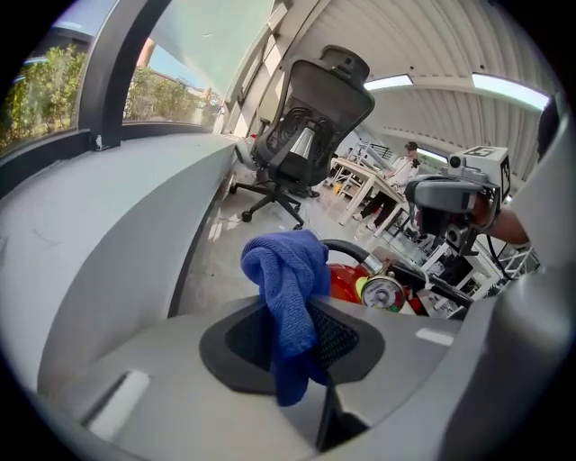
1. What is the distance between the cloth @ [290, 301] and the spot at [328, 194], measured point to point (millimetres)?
around 3307 mm
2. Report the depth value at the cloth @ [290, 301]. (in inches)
around 3.3 in
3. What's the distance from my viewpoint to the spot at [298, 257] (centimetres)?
around 10.1 cm
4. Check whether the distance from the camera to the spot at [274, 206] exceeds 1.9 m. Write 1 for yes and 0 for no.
0
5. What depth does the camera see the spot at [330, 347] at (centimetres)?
around 7.0 cm
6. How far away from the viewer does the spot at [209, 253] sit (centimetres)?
around 55.3 cm
